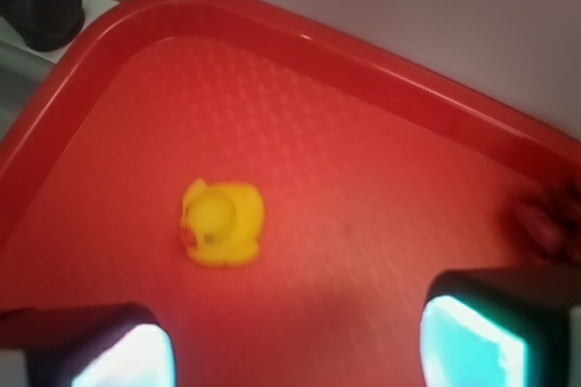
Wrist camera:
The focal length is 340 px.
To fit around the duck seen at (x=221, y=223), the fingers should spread 2.9 centimeters.
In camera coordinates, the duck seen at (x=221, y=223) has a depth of 12.2 centimeters.
